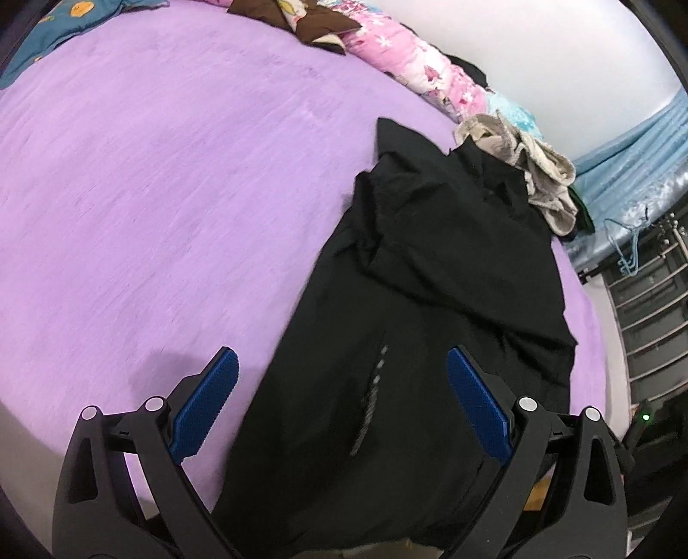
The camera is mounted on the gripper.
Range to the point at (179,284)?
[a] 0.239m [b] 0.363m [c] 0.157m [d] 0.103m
[c]
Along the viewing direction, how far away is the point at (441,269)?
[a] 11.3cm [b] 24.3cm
[b]
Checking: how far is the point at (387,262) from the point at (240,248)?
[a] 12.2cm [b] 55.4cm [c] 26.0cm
[a]
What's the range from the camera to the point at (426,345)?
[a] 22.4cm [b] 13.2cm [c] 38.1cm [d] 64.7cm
[a]
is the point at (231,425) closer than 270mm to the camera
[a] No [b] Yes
[b]
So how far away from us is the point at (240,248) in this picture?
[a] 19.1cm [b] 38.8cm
[a]
